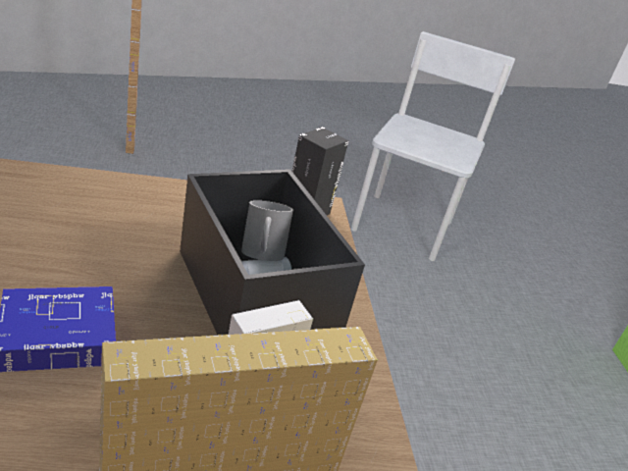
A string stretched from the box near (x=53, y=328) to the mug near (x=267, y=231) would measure 373 millimeters.
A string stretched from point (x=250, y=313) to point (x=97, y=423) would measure 271 millimeters.
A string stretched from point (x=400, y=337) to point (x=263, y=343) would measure 1762 millimeters.
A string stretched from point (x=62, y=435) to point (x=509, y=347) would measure 2010 millimeters.
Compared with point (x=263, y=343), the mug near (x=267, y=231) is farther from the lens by 352 millimeters.
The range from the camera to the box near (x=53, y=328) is 921 millimeters.
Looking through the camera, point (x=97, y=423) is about 855 millimeters away.
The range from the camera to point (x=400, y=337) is 2430 millimeters.
